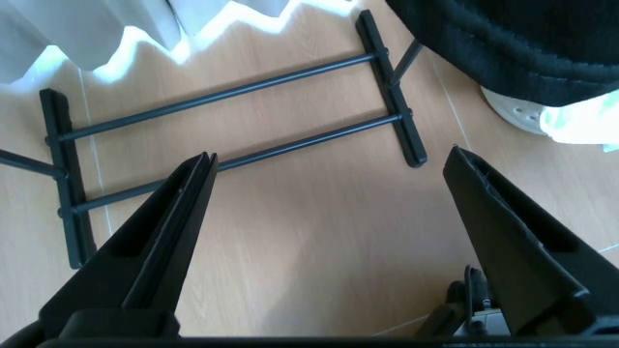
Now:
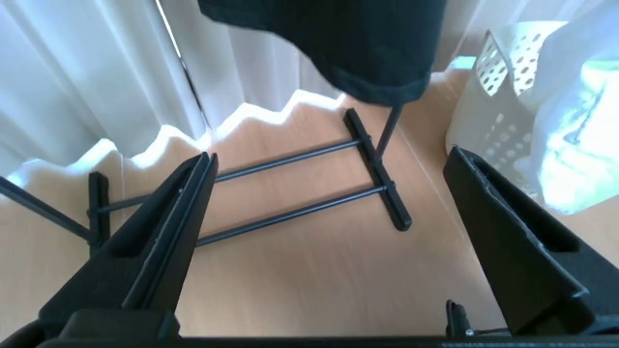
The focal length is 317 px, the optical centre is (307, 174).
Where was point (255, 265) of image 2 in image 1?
[248, 203]
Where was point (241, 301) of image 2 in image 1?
[233, 241]
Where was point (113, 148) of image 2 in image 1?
[65, 58]
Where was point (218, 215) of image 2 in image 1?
[203, 143]
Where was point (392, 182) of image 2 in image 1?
[409, 110]
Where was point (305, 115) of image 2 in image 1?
[308, 19]
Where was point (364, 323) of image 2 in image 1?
[365, 266]
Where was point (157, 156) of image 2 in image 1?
[124, 67]
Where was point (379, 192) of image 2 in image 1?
[393, 122]
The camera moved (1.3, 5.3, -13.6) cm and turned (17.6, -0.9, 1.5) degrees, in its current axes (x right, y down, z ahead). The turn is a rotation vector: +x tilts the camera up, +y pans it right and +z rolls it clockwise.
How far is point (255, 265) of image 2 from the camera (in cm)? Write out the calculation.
In image 1: (248, 203)
Lens distortion: small
Corrected for the turn = (248, 203) rotated by (-17.6, 0.9, -1.5) degrees = (251, 309)
Parallax in y = 309 - 265 = 44 px
Pixels from centre = 309 - 174 = 135 px
Depth = (focal length × move down - pixels from centre × move ahead) / parallax = (317 × 5.3 - 135 × (-13.6)) / 44 = (1680.1 - (-1836)) / 44 = 3516.1 / 44 = 79.9 cm
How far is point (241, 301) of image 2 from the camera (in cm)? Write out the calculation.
In image 1: (233, 241)
Lens distortion: small
Corrected for the turn = (233, 241) rotated by (-17.6, 0.9, -1.5) degrees = (233, 355)
Parallax in y = 355 - 301 = 54 px
Pixels from centre = 355 - 174 = 181 px
Depth = (focal length × move down - pixels from centre × move ahead) / parallax = (317 × 5.3 - 181 × (-13.6)) / 54 = (1680.1 - (-2461.6)) / 54 = 4141.7 / 54 = 76.7 cm
